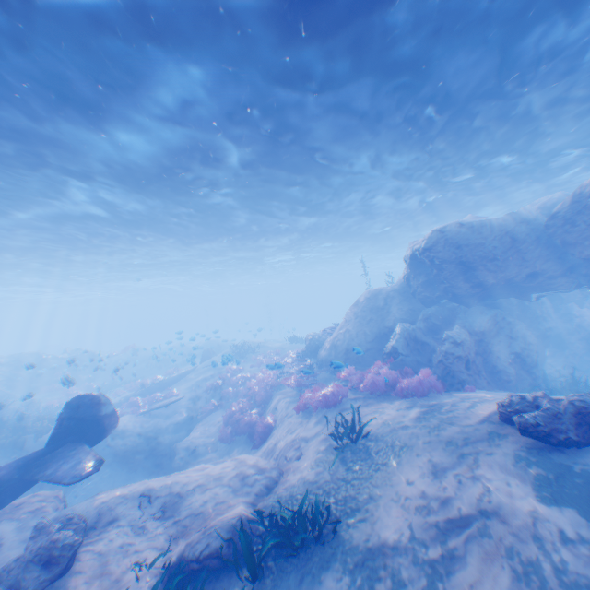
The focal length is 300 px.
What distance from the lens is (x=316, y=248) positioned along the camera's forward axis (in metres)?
36.2

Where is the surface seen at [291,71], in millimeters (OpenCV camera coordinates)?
(-97, -6737, 8891)

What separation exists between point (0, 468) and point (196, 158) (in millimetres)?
12500

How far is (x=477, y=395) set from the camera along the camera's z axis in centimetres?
966

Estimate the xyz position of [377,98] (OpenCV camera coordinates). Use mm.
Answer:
(2935, -7000, 10492)

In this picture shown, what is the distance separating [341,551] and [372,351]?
10.8m

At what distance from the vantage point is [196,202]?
17.9 meters

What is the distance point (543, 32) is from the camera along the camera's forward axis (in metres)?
8.52

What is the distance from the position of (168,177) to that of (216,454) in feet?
45.4

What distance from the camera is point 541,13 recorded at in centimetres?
790

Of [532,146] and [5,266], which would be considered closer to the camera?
[532,146]

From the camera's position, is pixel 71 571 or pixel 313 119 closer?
pixel 71 571

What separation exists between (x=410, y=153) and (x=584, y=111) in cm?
706

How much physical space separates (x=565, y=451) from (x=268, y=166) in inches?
570

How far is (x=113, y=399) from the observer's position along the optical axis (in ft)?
79.5

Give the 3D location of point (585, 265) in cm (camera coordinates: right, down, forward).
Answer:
(1207, -121, 1224)

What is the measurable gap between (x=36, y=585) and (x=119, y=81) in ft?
40.0

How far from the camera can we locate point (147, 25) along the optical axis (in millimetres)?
7051

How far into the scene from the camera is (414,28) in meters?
7.91

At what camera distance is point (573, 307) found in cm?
1761

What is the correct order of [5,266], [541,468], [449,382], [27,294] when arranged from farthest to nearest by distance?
[27,294] → [5,266] → [449,382] → [541,468]

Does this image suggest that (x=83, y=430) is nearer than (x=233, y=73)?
No

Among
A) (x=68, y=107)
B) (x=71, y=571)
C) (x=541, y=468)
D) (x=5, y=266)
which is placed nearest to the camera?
(x=541, y=468)
